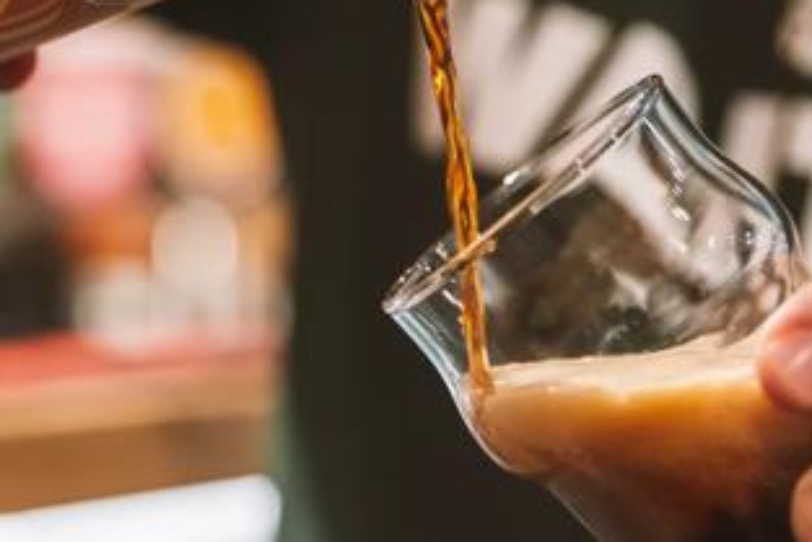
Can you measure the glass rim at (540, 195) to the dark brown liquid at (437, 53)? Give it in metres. 0.060
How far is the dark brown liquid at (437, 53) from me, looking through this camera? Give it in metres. 0.598
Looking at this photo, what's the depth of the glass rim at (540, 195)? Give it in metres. 0.548
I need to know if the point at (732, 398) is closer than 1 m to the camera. yes
